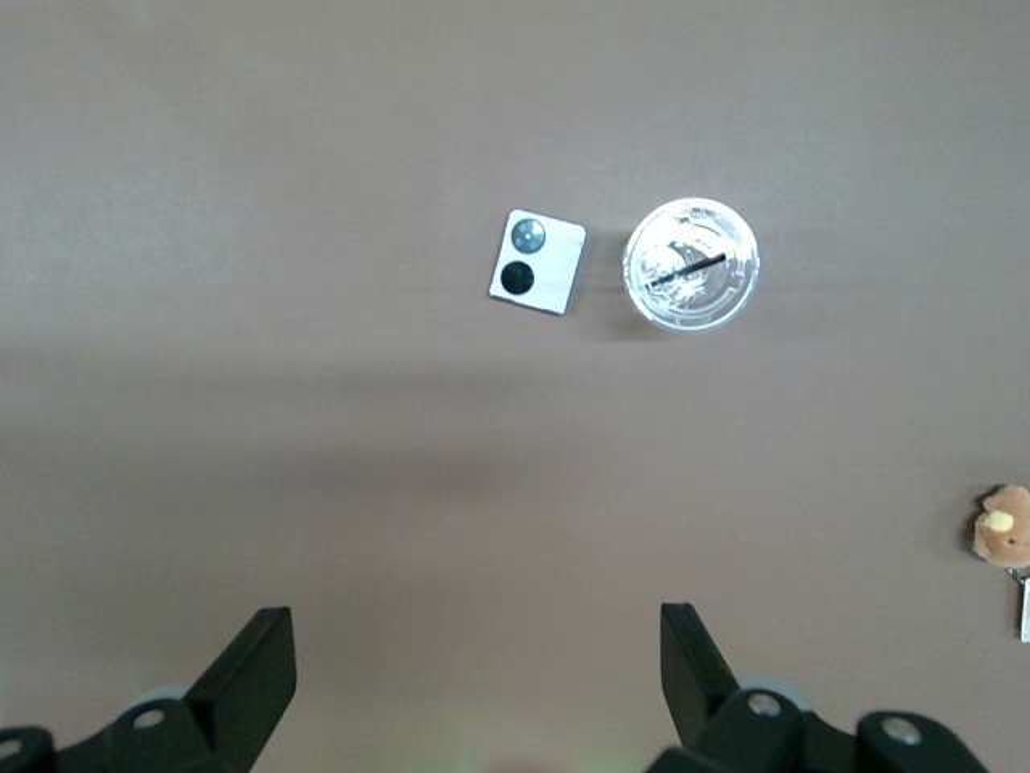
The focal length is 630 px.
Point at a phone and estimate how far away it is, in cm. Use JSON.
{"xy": [538, 261], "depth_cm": 59.3}
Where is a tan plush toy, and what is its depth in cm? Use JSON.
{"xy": [1005, 524], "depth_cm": 58.2}
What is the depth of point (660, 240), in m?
0.462
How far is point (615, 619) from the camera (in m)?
0.656
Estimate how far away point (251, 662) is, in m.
0.126
